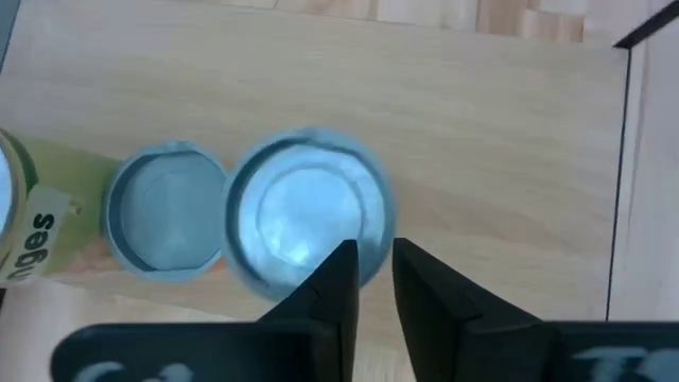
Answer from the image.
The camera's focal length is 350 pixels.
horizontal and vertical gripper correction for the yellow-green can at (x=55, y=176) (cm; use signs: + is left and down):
12.6, -1.5
